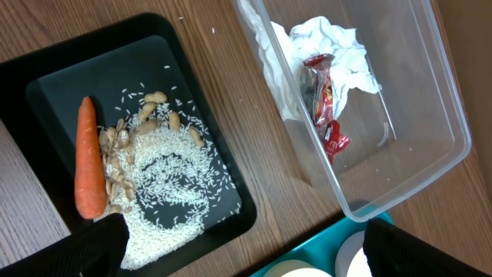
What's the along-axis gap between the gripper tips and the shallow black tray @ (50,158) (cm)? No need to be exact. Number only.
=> 17
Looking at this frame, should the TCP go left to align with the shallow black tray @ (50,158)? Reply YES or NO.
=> YES
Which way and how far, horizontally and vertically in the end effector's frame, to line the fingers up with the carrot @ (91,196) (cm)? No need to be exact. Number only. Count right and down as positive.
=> -17, 10
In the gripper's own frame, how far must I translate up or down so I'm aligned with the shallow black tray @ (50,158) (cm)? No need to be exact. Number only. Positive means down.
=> 7
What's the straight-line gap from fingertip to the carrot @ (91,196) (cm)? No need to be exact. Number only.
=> 24
